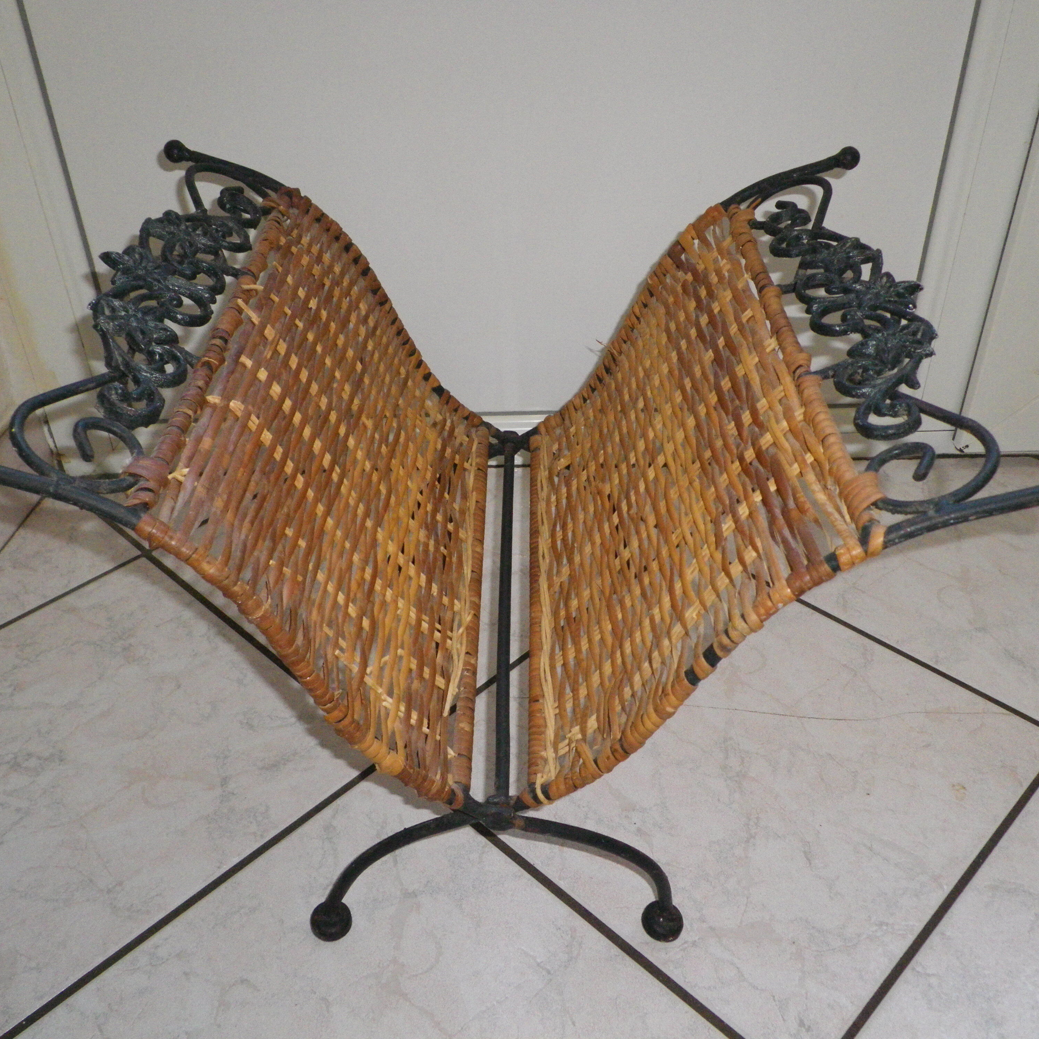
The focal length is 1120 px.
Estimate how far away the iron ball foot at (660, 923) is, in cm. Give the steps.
Edges: (641, 920), (683, 920)
True size ≈ 2.5 cm
Apparent size = 683 - 641 = 42 px
Depth = focal length · true size / apparent size = 1120 · 2.5 / 42 = 66.7 cm
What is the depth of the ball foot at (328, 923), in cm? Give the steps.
Edges: (309, 920), (352, 920)
True size ≈ 2.5 cm
Apparent size = 352 - 309 = 43 px
Depth = focal length · true size / apparent size = 1120 · 2.5 / 43 = 65.1 cm
